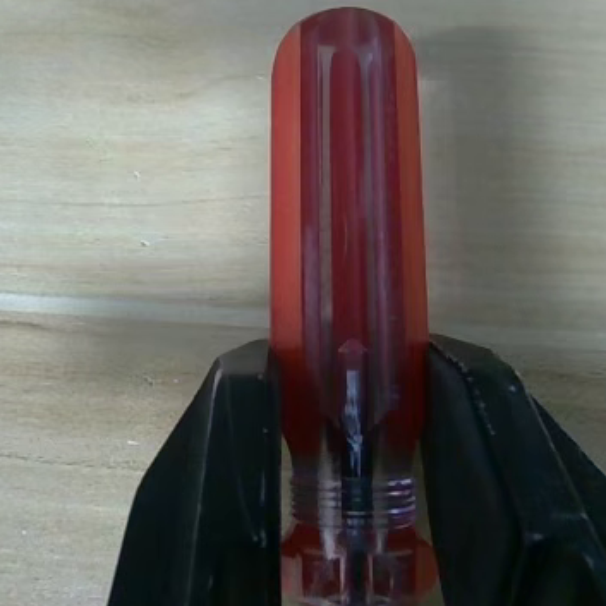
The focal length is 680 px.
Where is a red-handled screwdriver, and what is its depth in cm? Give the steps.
Position in the image: (345, 333)
Edges: (272, 348), (426, 345)
Size in the image = sqrt((426 - 272)**2 + (348 - 345)**2) = 154 px
Actual size ~ 2.1 cm
Distance from the camera = focal length * actual size / size in the image = 680 * 2.1 / 154 = 9.3 cm
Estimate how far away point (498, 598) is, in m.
0.067
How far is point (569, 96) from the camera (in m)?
0.126
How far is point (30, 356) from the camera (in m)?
0.117
